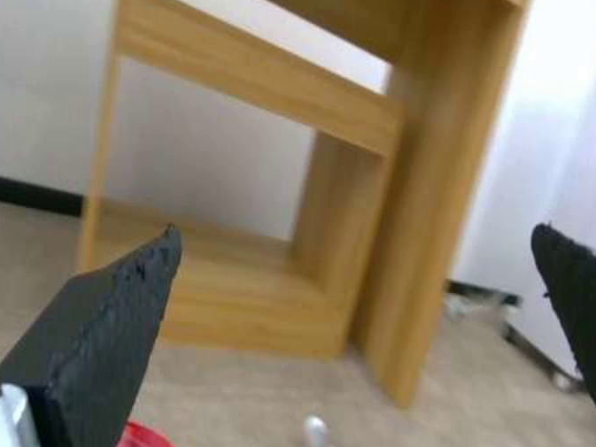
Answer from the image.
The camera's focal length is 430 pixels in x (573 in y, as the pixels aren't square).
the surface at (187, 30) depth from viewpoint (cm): 73.4
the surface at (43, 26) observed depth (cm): 109.0
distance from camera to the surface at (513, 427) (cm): 103.3
